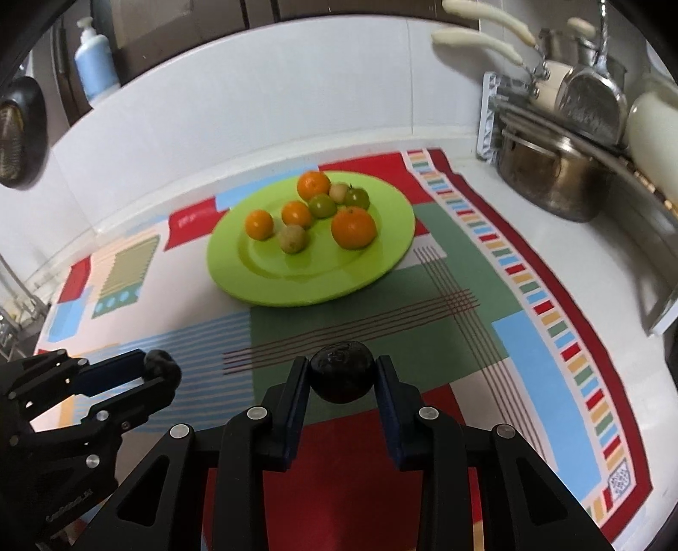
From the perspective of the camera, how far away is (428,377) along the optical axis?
0.525 feet

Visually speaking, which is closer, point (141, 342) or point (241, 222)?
point (141, 342)

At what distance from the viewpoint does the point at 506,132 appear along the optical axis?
0.259 meters

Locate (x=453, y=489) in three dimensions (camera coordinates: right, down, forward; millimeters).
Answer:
(26, 48, 41)

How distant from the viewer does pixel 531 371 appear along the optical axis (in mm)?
147

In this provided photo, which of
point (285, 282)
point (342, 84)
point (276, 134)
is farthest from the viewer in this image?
point (276, 134)

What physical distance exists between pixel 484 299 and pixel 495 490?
178 mm

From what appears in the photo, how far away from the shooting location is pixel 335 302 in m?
0.213

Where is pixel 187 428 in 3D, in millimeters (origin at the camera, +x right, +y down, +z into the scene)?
(-48, 47, 62)

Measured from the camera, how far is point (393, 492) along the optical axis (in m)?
0.111

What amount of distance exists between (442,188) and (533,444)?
1.011 feet

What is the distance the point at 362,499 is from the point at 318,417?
61 millimetres

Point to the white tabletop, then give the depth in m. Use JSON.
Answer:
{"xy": [566, 256], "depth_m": 0.217}

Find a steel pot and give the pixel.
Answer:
(556, 178)

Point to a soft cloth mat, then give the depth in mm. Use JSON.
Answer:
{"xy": [552, 341], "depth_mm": 158}

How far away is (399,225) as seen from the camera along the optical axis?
245mm

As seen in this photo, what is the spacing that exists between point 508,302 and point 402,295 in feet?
0.312

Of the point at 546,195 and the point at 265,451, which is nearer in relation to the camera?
the point at 265,451

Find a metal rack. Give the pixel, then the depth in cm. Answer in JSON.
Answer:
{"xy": [487, 116], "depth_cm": 31.4}

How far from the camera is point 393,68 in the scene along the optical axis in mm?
284

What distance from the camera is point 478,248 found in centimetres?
23.8
